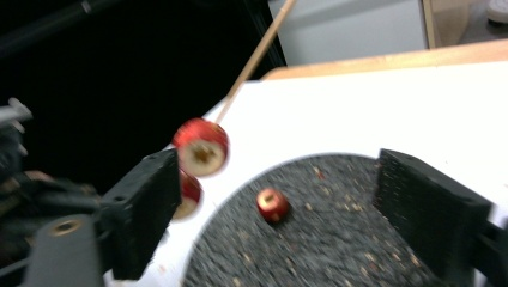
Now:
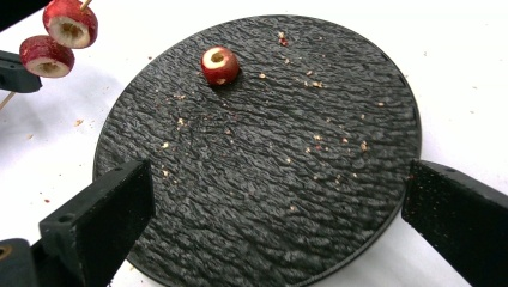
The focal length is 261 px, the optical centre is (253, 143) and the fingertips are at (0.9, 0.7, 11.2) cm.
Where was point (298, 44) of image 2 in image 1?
[332, 175]
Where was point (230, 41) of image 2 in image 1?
[277, 182]
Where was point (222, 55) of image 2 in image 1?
[272, 195]
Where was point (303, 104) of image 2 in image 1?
[349, 226]
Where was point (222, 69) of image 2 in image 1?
[273, 206]
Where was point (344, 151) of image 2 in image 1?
[396, 266]
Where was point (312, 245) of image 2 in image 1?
out of view
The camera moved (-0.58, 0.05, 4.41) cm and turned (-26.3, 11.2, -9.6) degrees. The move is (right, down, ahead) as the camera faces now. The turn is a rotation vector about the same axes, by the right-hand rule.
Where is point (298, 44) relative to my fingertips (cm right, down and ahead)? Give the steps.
In image 1: (332, 175)
Lens distortion: small
Corrected for the turn = (332, 175) rotated by (26.3, -11.2, 9.6) degrees = (284, 62)
Disparity in y = 62 - 44 = 18 px
Pixels from centre = 62 - 143 = -81 px
Depth = (focal length * move down - pixels from centre * move ahead) / disparity = (261 * 0.05 - (-81) * 4.41) / 18 = (13.05 - (-357.21)) / 18 = 370.26 / 18 = 20.6 cm
Right of the camera = (x - centre x) * depth / focal length = (298 - 253) * 20.6 / 261 = 3.6 cm
Down from the camera = (y - centre y) * depth / focal length = (44 - 143) * 20.6 / 261 = -7.8 cm
Offset = (right, down, depth) - fingertips = (3.6, -7.8, 20.6) - (0.9, 0.7, 11.2) = (2.7, -8.5, 9.4) cm
If I closed now, would that point be between the fingertips? no
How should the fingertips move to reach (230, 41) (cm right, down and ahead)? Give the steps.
In image 1: (277, 182)
Lens distortion: small, but the parallax is too slight for a reliable depth
Depth ~ 22.1 cm
Right of the camera = (x - centre x) * depth / focal length = (230 - 253) * 22.1 / 261 = -1.9 cm
Down from the camera = (y - centre y) * depth / focal length = (41 - 143) * 22.1 / 261 = -8.6 cm
Offset = (right, down, depth) - fingertips = (-1.9, -8.6, 22.1) - (0.9, 0.7, 11.2) = (-2.8, -9.3, 10.9) cm
If I closed now, would that point be between the fingertips? no
